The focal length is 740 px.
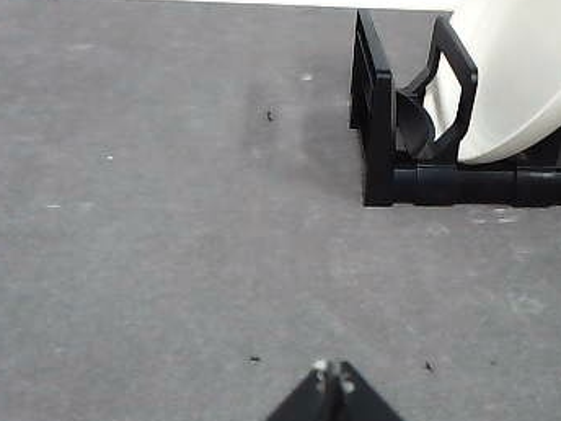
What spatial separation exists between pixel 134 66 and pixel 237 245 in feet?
0.866

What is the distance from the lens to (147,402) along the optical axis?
11.52 inches

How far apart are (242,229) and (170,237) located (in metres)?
0.038

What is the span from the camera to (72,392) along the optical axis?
296mm

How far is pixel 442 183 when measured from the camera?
1.386ft

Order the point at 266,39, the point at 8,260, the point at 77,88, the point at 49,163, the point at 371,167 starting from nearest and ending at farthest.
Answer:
1. the point at 8,260
2. the point at 371,167
3. the point at 49,163
4. the point at 77,88
5. the point at 266,39

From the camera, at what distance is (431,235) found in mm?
401

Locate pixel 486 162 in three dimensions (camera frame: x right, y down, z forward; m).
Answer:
(0.117, -0.028, 0.416)

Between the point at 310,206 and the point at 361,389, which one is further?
the point at 310,206

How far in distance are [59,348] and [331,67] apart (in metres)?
0.366

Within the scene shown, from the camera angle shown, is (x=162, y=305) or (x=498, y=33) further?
(x=498, y=33)

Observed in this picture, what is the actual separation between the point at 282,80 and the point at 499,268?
267mm

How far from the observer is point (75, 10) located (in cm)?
71.2

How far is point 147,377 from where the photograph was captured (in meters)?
0.304

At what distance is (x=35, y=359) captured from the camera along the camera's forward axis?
31.1 cm

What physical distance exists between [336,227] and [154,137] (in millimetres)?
150

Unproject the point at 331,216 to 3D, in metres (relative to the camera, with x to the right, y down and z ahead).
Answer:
(0.029, 0.003, 0.416)

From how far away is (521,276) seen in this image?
1.217ft

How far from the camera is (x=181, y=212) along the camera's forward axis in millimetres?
411

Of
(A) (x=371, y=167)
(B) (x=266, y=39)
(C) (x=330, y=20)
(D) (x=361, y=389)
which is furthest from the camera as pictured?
(C) (x=330, y=20)

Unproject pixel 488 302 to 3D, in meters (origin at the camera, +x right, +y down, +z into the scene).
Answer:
(0.101, 0.045, 0.352)

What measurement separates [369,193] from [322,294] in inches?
3.56
